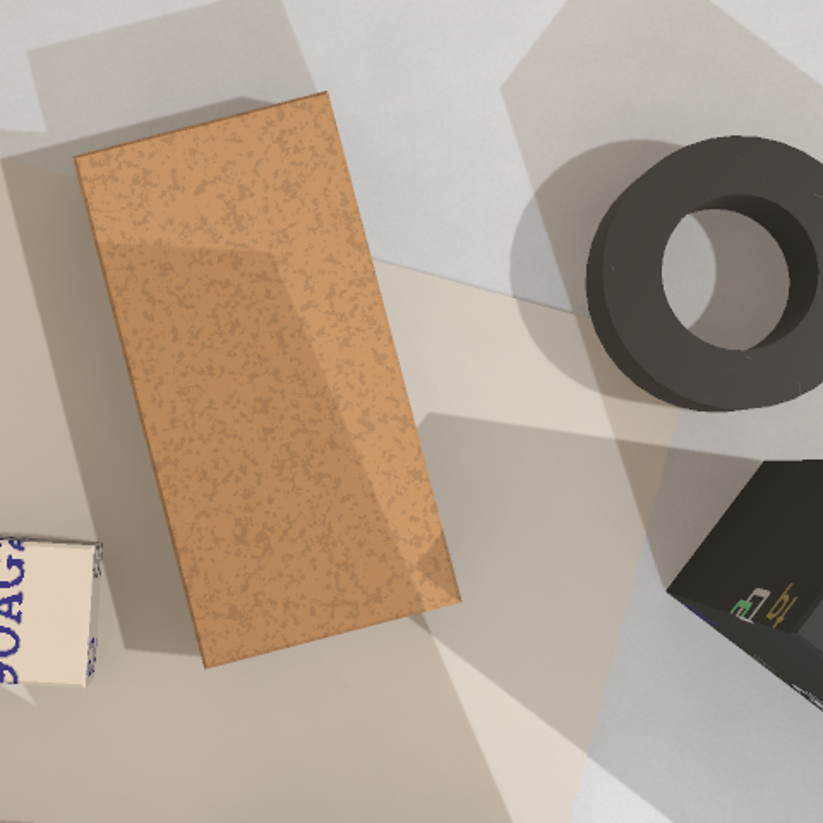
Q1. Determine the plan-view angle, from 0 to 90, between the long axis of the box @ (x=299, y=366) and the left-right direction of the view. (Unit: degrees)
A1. 75

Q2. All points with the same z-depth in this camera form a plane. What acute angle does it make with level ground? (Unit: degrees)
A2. 5

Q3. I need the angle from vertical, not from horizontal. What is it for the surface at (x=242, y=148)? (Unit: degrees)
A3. 90

